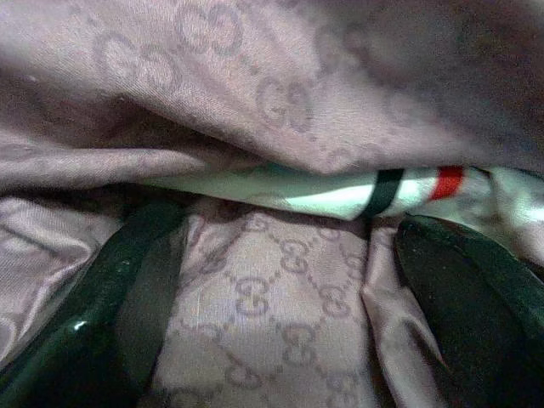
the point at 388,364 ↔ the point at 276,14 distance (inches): 3.2
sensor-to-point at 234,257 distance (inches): 3.5
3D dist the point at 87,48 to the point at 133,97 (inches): 0.5
